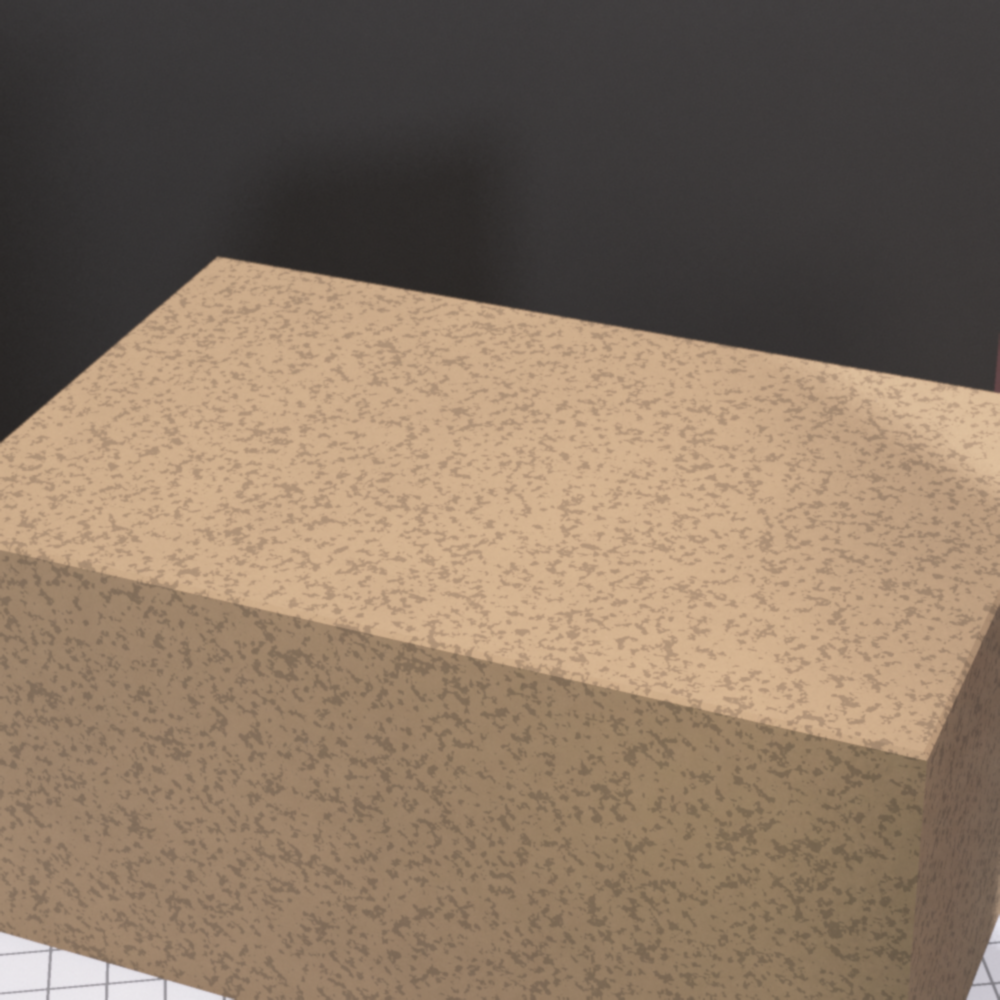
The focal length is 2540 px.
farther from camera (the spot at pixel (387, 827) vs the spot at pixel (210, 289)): the spot at pixel (210, 289)
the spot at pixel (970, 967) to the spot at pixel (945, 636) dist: 3 inches
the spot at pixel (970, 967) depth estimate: 18 inches
